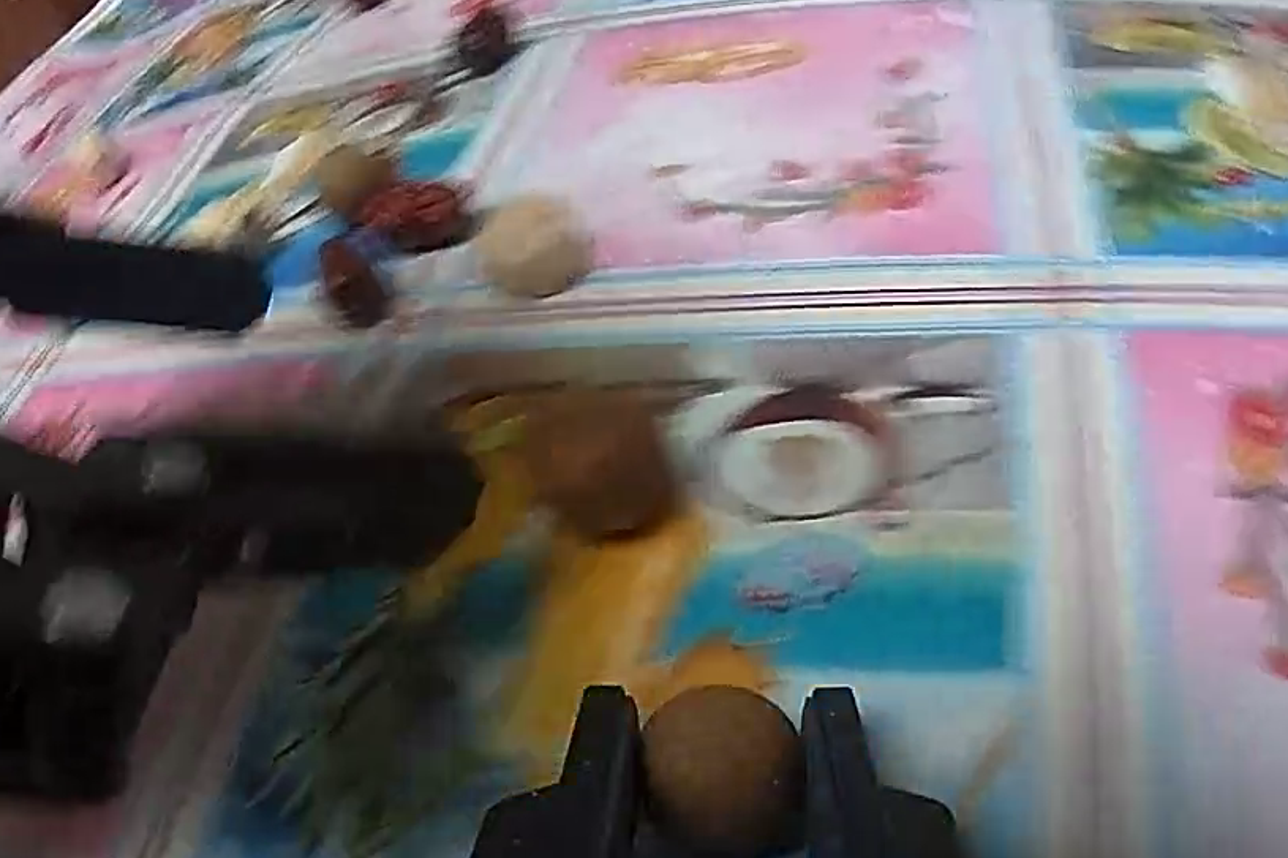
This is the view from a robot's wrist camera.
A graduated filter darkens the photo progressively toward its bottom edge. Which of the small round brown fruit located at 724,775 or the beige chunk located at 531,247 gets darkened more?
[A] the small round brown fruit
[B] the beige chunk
A

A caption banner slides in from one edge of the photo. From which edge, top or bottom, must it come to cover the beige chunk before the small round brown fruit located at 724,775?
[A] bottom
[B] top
B

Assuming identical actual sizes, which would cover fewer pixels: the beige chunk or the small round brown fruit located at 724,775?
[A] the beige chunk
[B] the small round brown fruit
A

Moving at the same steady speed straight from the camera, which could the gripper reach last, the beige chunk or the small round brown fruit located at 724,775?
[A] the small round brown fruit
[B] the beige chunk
B

